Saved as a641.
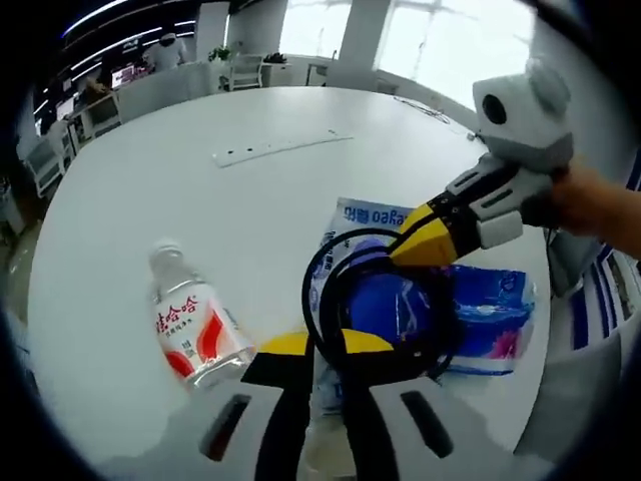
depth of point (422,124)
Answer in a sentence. From the look of it, point (422,124) is 73.6 cm from the camera.
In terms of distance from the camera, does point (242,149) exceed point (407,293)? yes
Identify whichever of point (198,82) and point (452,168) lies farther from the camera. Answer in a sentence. In terms of distance to the camera, between point (198,82) and point (452,168) the larger belongs to point (198,82).
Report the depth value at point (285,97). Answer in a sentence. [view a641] From the look of it, point (285,97) is 60.6 cm from the camera.
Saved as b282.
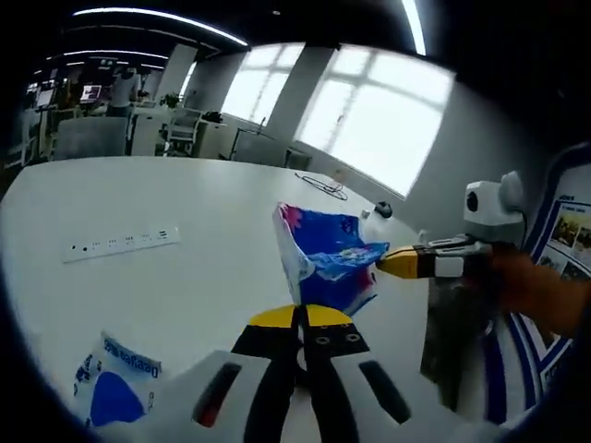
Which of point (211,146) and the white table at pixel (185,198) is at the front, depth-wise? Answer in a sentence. Looking at point (211,146) and the white table at pixel (185,198), what sits nearer the lens is the white table at pixel (185,198).
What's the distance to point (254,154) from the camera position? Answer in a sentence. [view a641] The estimated depth of point (254,154) from the camera is 30.8 cm.
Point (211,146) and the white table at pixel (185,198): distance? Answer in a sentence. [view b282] The distance of point (211,146) from the white table at pixel (185,198) is about 289.7 cm.
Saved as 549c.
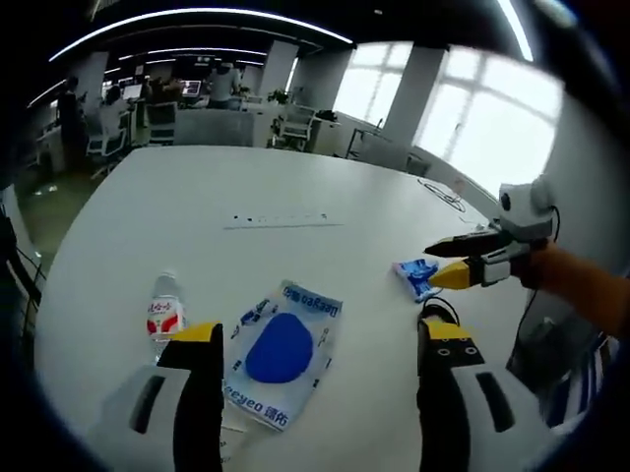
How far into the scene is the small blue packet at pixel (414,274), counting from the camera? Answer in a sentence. Looking through the camera, the small blue packet at pixel (414,274) is about 40.8 cm away.
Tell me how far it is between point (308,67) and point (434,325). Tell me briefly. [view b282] distance from point (308,67) to point (434,325) is roughly 378.9 cm
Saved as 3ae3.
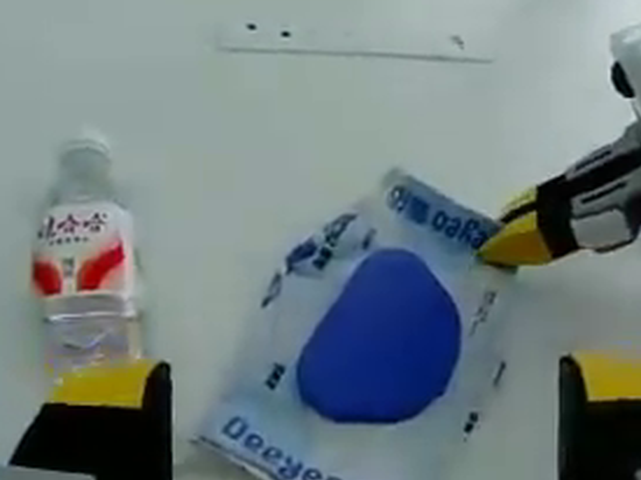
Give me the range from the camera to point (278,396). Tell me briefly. The camera sees point (278,396) at a depth of 22.3 cm.
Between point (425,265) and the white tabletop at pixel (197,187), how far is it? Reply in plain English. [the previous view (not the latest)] Straight-line distance, the white tabletop at pixel (197,187) to point (425,265): 65.3 cm.
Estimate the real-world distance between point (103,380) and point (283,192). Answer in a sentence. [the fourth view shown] Taking depth into account, point (103,380) and point (283,192) are 21.9 cm apart.
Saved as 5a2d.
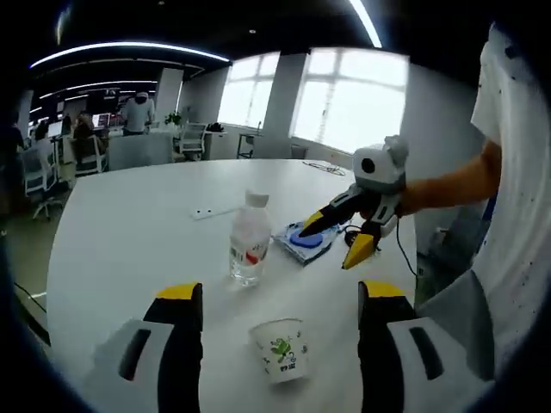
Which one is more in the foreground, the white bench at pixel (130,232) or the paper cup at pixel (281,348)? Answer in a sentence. Looking at the white bench at pixel (130,232) and the paper cup at pixel (281,348), what sits nearer the lens is the paper cup.
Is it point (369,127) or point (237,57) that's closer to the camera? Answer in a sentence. Looking at point (369,127) and point (237,57), the camera sits closer to point (369,127).
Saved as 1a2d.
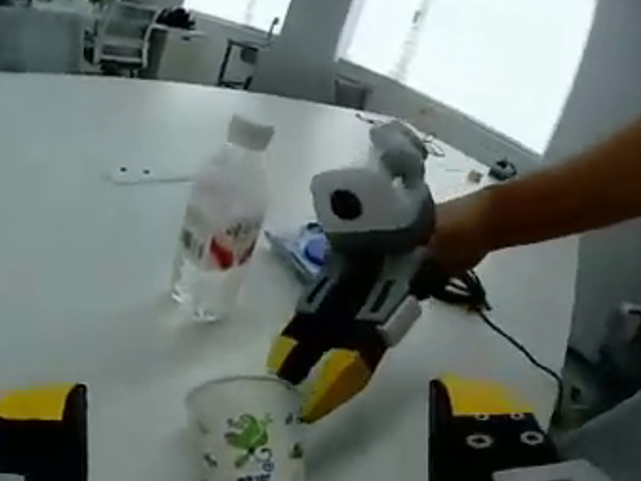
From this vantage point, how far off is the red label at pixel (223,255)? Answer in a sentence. From the lens, the red label at pixel (223,255) is about 29.3 cm away.
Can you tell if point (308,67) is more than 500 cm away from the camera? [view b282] no
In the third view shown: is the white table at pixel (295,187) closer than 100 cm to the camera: yes
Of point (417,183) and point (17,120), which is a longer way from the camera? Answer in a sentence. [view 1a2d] Ranking point (417,183) and point (17,120) by depth, the farther comes out as point (17,120).
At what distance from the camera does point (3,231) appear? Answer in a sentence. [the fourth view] From the look of it, point (3,231) is 24.4 cm from the camera.
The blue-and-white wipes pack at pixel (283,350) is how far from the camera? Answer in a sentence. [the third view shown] The range from the camera to the blue-and-white wipes pack at pixel (283,350) is 23.6 cm.
